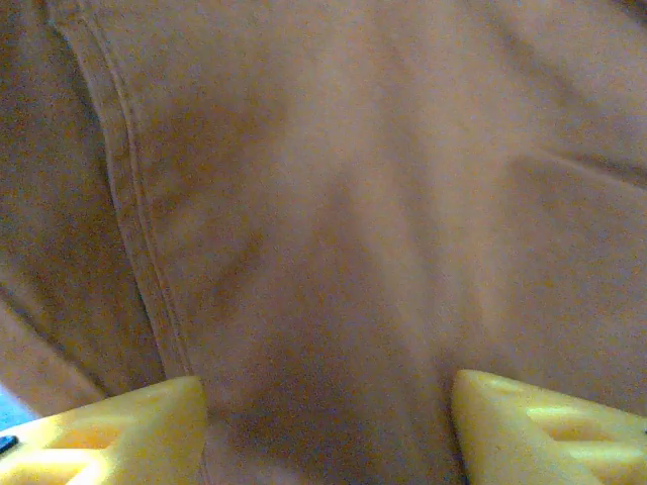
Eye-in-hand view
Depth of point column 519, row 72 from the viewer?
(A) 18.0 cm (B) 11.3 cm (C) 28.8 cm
(B) 11.3 cm
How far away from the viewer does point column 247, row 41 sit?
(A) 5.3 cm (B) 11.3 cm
(B) 11.3 cm
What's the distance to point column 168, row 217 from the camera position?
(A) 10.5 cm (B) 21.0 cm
(A) 10.5 cm
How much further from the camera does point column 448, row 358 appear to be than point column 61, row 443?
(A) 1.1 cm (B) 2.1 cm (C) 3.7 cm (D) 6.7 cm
(C) 3.7 cm
